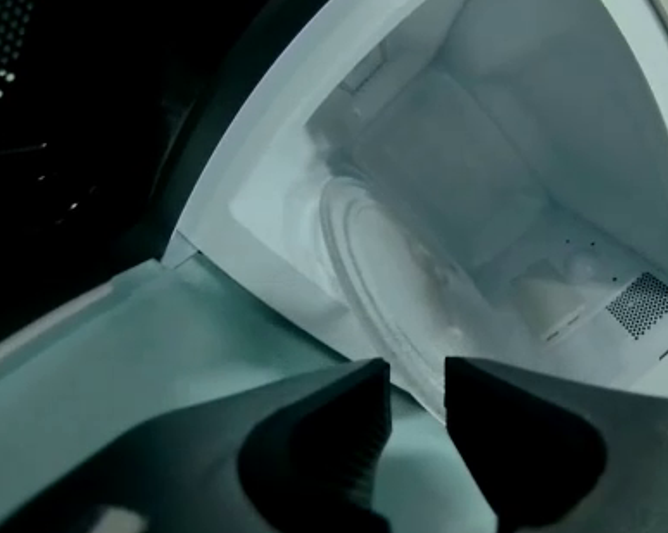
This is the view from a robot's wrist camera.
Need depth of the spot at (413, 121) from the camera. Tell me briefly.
About 28.8 cm from the camera.
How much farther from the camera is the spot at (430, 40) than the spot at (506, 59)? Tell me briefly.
By about 4.7 cm.
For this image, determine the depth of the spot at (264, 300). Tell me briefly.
Depth: 14.5 cm.
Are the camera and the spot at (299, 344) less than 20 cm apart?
Yes
